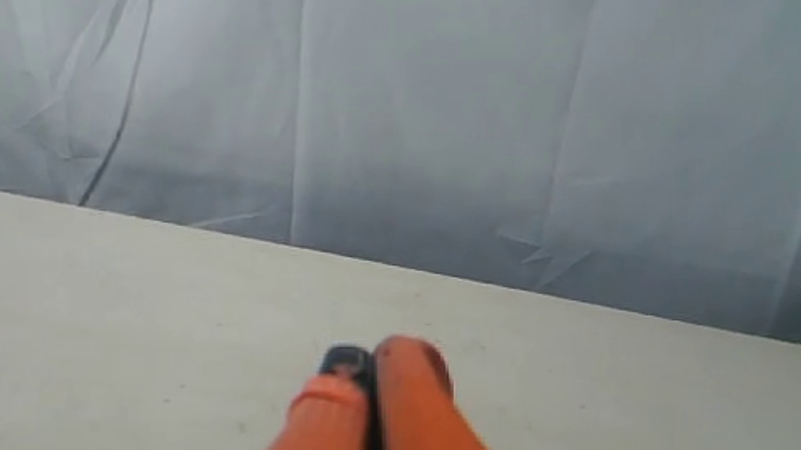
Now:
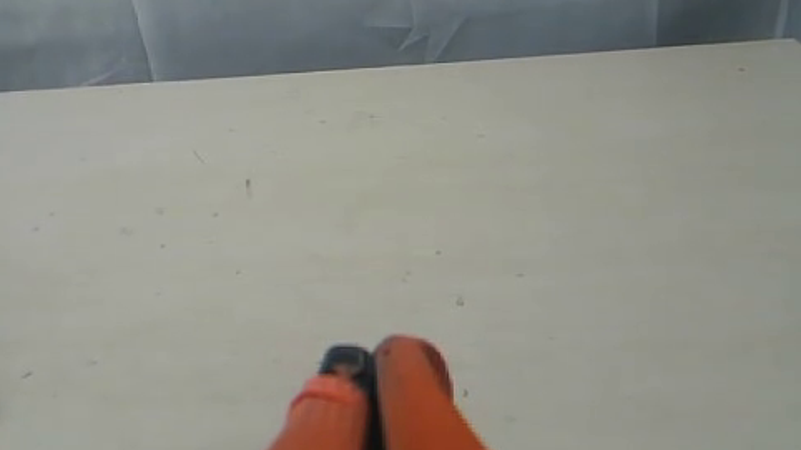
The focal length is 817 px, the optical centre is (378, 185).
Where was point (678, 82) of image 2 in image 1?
[789, 393]
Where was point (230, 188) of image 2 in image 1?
hidden
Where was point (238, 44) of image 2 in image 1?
[376, 219]
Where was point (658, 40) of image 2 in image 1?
[774, 327]
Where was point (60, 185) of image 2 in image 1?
[196, 350]
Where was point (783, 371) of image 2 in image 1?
out of view
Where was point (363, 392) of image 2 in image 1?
on the gripper
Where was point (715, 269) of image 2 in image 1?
out of view
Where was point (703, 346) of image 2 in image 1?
out of view
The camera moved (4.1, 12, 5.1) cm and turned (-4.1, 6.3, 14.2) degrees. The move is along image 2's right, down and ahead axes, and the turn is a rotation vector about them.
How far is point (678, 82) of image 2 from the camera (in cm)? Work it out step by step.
Same point in image 1: (789, 393)
Lens distortion: small
Without the rotation = (789, 393) rotated by (4.1, -6.3, -14.2) degrees = (707, 234)
Disparity in y = 234 - 82 = 152 px
Pixels from centre = 234 - 185 = 49 px
Depth = (focal length * move down - pixels from centre * move ahead) / disparity = (817 * 12 - 49 * 5.1) / 152 = (9804 - 249.9) / 152 = 9554.1 / 152 = 62.9 cm
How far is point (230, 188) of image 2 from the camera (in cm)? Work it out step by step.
Same point in image 1: hidden, so can't triangulate
Depth: about 54.1 cm
